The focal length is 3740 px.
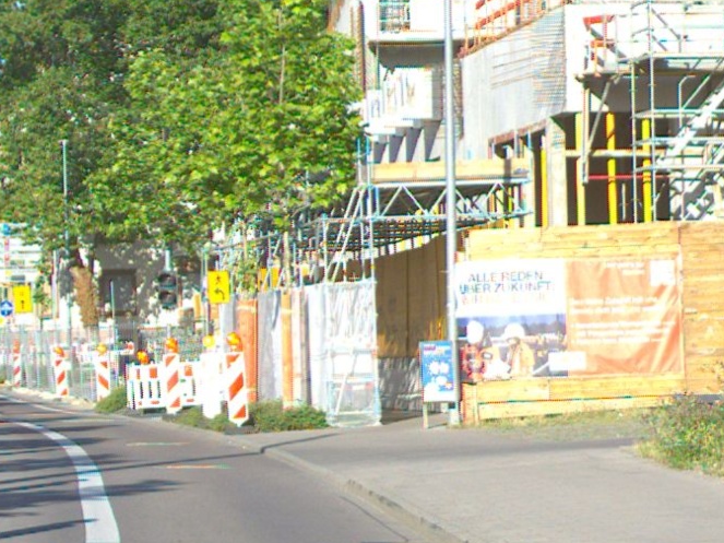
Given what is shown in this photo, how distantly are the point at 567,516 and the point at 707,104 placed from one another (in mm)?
44437

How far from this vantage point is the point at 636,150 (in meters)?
71.2

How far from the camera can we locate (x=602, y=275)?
5415cm

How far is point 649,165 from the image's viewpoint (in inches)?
2809

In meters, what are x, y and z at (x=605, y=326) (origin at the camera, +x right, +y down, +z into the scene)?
(3.53, 0.79, 54.14)

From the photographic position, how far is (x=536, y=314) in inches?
2130

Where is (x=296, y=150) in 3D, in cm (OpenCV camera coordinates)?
(-105, -193, 6045)

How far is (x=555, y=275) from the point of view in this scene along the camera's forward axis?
178 ft

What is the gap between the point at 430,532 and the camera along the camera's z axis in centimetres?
2823

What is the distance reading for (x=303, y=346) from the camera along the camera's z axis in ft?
239

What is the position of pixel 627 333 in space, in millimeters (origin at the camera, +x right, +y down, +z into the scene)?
(3836, 898, 54117)

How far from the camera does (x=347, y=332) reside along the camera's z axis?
198 ft

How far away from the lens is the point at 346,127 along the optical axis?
2393 inches
